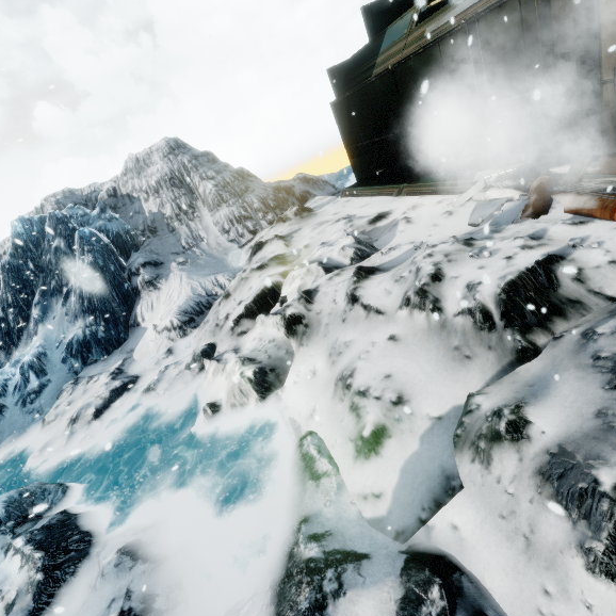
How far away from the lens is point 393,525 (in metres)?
3.16

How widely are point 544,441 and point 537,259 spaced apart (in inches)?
77.6

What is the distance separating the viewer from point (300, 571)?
3.01m

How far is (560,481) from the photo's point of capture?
242cm

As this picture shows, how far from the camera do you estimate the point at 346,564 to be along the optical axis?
293 cm

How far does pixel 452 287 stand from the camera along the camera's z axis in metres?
4.23

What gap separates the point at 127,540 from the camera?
14.3ft

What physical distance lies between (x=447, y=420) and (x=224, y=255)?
11.0 m

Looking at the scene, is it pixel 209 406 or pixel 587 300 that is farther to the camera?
pixel 209 406

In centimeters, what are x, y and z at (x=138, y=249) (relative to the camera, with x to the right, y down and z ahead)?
(-680, -231, 1354)

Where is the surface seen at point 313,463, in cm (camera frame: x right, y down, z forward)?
(7, 187, 408)

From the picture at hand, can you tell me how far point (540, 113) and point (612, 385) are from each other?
536cm

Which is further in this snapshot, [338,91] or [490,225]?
[338,91]

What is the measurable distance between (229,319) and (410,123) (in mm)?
6672

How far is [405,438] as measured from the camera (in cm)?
364

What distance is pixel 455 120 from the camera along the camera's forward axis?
7.51 metres

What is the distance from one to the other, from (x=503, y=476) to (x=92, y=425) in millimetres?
8001

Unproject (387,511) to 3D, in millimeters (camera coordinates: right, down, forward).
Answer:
(763, 1963, 3275)

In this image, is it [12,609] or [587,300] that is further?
[12,609]

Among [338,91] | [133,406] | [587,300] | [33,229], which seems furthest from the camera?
[33,229]

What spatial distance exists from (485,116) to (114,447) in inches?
392

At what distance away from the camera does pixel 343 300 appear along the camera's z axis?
567 cm

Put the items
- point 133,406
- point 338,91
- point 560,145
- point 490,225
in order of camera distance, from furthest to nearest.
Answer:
point 338,91 > point 133,406 > point 560,145 > point 490,225
